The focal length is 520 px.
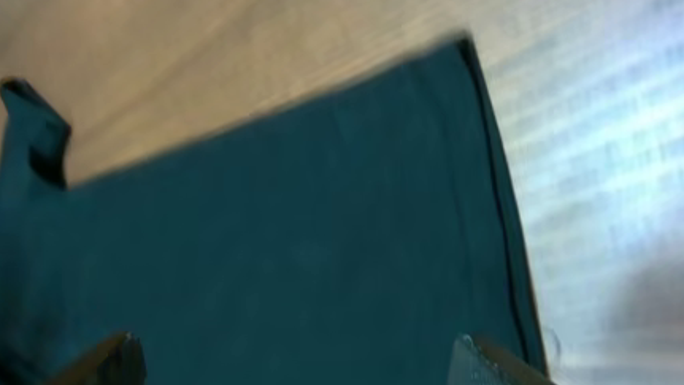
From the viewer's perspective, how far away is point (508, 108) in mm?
224

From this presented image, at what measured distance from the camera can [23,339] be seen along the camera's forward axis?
19.43 inches

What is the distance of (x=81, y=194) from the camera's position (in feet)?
1.407

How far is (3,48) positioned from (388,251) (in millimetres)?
513

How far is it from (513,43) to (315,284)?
15.6cm

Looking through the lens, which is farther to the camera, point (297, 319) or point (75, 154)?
point (75, 154)

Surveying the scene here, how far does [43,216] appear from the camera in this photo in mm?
470

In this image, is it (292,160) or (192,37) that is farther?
(192,37)

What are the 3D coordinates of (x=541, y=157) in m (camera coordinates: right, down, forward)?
(0.081, -0.015, 0.217)

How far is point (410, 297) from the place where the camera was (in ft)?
0.826

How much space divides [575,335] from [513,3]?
138mm

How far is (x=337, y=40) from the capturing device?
0.274 m

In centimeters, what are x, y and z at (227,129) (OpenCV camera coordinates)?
(-7.3, -4.1, 32.3)

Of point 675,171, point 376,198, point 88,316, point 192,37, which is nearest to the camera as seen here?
point 675,171

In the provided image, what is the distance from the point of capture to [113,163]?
0.399m

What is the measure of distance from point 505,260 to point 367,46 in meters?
0.123

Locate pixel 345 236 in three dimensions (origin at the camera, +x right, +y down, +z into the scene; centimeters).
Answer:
(0.1, 2.3, 27.3)

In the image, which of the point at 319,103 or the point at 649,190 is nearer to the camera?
the point at 649,190

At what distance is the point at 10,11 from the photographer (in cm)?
48.4

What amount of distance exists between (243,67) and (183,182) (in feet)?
0.304

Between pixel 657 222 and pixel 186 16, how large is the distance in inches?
11.80

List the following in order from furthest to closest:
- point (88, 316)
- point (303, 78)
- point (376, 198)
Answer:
point (88, 316) → point (303, 78) → point (376, 198)

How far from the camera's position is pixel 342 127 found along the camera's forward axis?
0.894ft
